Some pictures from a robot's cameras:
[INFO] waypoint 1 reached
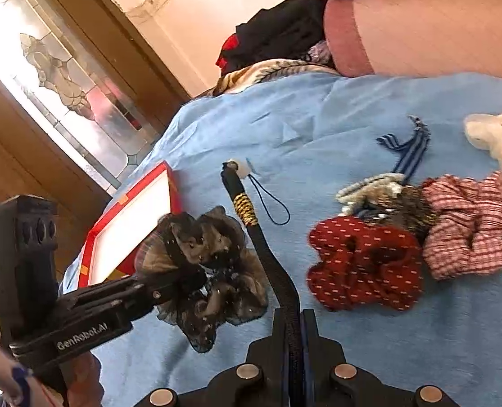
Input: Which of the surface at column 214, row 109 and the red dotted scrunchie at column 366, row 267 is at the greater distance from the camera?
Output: Probably the surface at column 214, row 109.
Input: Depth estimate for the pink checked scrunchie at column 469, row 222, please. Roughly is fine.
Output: The depth is 140 mm.
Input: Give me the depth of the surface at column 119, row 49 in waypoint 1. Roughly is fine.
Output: 994 mm or so.
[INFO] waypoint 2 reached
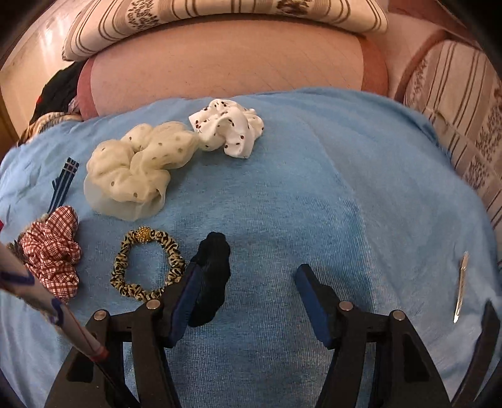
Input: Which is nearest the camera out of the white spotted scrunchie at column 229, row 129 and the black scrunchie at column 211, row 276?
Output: The black scrunchie is nearer.
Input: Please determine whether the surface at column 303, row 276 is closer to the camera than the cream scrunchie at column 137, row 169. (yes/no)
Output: yes
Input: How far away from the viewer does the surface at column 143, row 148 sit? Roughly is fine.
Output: Around 152 mm.
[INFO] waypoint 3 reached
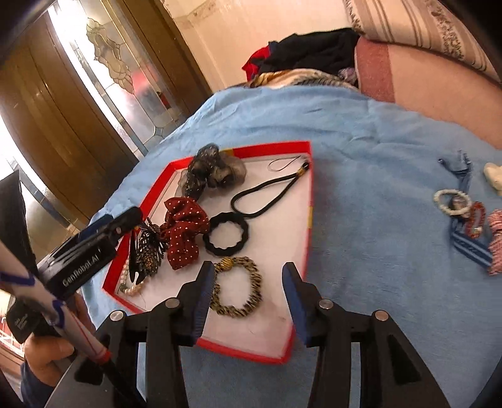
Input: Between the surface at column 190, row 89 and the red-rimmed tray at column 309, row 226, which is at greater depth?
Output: the surface at column 190, row 89
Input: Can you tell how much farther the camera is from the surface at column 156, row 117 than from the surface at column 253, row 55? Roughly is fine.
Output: 182 mm, approximately.
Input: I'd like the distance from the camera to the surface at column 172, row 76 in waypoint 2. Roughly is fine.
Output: 288 mm or so.
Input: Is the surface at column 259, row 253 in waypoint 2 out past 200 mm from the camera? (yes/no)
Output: no
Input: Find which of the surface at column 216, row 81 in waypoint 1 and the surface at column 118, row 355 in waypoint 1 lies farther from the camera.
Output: The surface at column 216, row 81 in waypoint 1 is farther.
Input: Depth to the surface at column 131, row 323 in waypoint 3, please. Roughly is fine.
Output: About 65 mm from the camera.
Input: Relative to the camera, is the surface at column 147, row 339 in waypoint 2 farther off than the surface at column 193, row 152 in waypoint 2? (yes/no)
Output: no
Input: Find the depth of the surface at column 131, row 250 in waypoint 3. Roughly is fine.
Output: Approximately 206 mm.
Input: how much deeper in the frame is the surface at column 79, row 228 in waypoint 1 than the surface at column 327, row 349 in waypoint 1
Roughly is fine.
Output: My estimate is 892 mm.
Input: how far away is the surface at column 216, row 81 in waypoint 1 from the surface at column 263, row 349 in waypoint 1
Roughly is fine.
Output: Around 1321 mm.
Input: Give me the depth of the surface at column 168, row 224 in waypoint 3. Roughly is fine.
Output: 212 mm or so.
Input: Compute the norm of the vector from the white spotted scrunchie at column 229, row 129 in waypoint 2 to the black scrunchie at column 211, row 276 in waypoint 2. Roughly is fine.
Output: It's about 122 mm.
